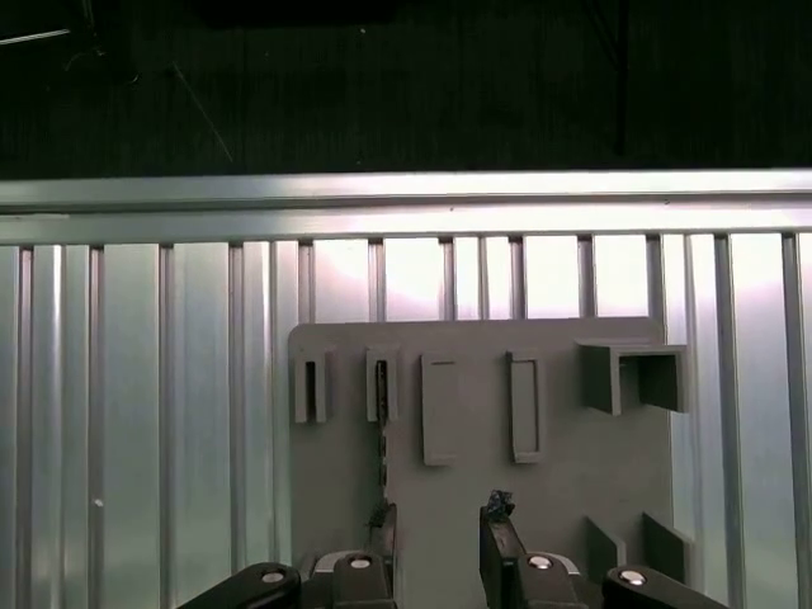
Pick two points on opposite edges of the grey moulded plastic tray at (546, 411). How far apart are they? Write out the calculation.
Physical size ≈ 20.8 cm
Edges: (294, 468), (670, 460)
Size in pixels = √((670 − 294)² + (468 − 460)²) = 376 px
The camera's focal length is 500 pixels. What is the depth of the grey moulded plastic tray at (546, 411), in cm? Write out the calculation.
Distance from the camera = focal length × physical size ÷ size in pixels = 500 × 20.8 ÷ 376 = 27.7 cm
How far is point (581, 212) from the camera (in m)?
0.286
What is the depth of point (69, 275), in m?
0.279
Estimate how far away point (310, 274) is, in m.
0.284
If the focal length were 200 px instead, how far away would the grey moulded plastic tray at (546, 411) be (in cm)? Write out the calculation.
Distance from the camera = focal length × physical size ÷ size in pixels = 200 × 20.8 ÷ 376 = 11.1 cm
